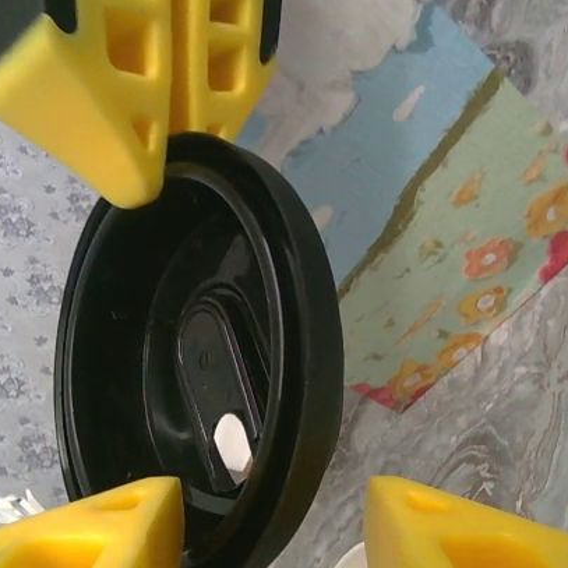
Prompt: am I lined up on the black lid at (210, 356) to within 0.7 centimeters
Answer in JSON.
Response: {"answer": false}

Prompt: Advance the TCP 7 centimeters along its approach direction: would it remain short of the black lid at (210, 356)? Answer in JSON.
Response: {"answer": false}

